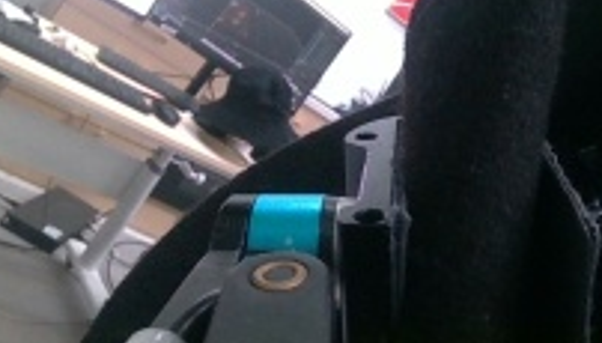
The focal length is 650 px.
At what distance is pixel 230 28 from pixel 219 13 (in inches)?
2.11

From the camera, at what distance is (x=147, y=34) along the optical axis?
99.45 inches

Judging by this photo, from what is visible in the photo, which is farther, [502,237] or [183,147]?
[183,147]

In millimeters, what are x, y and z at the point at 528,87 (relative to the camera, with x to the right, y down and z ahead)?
(30, -11, 82)

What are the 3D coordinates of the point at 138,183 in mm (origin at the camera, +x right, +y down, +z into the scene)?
(-469, 33, 2014)

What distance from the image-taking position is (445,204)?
82mm

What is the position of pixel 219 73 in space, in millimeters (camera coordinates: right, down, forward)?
(-240, -300, 2013)

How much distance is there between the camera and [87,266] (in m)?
2.112

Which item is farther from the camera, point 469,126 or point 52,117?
point 52,117

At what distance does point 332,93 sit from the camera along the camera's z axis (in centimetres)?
341.8

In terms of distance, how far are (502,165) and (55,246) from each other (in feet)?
7.464

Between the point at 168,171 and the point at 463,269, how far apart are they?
2.078 m

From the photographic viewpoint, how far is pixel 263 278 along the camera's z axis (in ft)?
0.243

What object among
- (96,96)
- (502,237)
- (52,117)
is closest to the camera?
(502,237)

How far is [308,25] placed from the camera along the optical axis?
1987 millimetres

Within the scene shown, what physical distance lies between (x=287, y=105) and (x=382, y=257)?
1.669m

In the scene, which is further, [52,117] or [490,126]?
[52,117]

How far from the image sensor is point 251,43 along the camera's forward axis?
1.951 m

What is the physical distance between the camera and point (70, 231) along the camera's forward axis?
7.496ft

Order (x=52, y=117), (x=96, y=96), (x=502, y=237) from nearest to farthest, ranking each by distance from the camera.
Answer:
(x=502, y=237) → (x=96, y=96) → (x=52, y=117)

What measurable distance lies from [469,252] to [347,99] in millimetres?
3369

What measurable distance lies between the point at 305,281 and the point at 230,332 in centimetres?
1.0

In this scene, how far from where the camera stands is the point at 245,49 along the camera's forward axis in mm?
1951
